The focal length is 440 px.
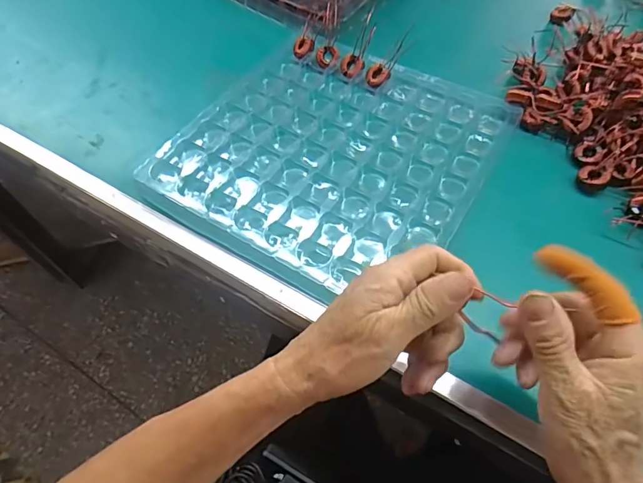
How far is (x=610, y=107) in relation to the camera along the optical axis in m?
0.439

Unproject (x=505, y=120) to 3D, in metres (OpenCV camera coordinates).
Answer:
(0.190, -0.125, 0.457)

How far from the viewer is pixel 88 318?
113.1cm

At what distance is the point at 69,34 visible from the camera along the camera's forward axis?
1.898 ft

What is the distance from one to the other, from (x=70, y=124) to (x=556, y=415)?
527 millimetres

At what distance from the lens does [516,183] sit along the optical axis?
421 millimetres

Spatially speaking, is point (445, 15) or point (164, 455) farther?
point (445, 15)

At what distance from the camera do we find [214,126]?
470mm

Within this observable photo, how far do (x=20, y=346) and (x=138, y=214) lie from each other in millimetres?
921

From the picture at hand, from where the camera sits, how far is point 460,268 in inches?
10.86

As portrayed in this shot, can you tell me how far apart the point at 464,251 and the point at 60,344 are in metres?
1.069

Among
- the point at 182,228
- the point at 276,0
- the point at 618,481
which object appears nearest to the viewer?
the point at 618,481

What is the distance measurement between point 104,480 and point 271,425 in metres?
0.106

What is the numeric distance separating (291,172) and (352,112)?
105mm

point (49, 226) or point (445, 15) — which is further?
point (49, 226)

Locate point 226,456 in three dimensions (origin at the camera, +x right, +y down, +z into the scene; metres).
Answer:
(-0.060, 0.136, 0.280)

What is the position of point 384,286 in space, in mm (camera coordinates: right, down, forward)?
(37, 26, 258)

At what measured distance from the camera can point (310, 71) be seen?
1.686 feet

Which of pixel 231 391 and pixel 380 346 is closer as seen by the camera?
pixel 380 346

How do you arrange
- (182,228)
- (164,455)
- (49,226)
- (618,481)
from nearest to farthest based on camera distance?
1. (618,481)
2. (164,455)
3. (182,228)
4. (49,226)

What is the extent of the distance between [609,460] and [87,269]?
122.3 centimetres

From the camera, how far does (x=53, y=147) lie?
470 millimetres

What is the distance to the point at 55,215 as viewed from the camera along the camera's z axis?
1091 mm
